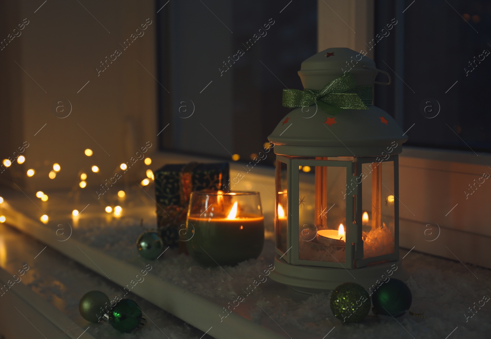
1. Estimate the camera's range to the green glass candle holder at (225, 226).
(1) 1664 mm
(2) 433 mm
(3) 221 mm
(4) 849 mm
4
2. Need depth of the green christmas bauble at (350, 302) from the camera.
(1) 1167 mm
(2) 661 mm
2
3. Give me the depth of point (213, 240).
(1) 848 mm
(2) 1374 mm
1
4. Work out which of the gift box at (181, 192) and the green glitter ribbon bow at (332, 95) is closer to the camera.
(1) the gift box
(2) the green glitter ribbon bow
2
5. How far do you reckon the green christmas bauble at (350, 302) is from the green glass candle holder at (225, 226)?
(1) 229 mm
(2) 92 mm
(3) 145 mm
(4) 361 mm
1
